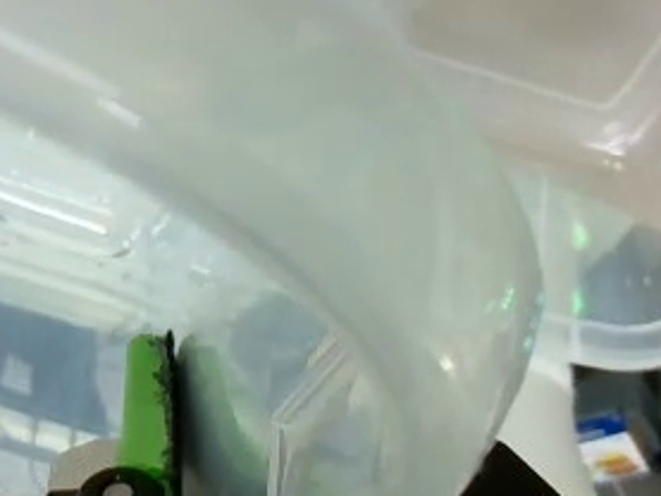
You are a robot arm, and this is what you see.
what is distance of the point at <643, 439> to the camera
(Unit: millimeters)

1586 mm

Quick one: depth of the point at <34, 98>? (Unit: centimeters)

7.3 cm

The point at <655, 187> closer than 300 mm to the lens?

nope

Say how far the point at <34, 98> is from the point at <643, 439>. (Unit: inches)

66.4 in

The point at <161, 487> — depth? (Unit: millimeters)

112 mm

